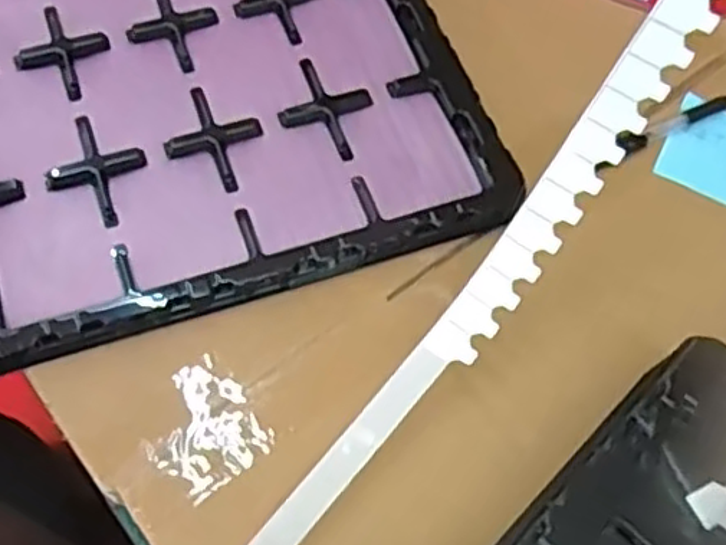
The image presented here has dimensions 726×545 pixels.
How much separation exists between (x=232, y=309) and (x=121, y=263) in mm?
77

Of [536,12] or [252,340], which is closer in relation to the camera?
[252,340]

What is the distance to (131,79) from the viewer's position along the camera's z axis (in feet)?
1.965

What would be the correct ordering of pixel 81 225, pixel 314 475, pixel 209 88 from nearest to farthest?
1. pixel 314 475
2. pixel 81 225
3. pixel 209 88

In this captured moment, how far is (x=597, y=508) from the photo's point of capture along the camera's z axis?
1.474 feet

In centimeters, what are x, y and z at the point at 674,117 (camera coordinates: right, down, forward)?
(22.3, -11.3, 63.9)

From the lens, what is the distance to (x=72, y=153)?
567mm

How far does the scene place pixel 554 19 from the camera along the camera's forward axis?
65.0 cm

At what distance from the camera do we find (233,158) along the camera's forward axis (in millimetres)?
579

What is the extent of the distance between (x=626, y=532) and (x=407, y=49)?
0.361 meters

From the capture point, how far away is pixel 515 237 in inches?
20.13

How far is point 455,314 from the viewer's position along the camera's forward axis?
0.514 metres

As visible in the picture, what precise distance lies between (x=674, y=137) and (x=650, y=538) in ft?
1.004

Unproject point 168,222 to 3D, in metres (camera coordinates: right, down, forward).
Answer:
(-0.129, -0.033, 0.554)

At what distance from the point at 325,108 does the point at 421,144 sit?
0.239 feet

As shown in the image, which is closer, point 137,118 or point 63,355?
point 63,355

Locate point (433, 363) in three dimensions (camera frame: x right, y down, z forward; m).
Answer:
(0.040, 0.053, 0.510)

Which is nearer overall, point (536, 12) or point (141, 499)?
point (141, 499)

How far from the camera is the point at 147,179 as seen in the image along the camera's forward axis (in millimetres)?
569

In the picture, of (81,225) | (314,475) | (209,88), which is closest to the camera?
(314,475)

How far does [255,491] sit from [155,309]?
126 millimetres

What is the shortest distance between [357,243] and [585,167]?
0.148 meters

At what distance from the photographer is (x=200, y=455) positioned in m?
0.507
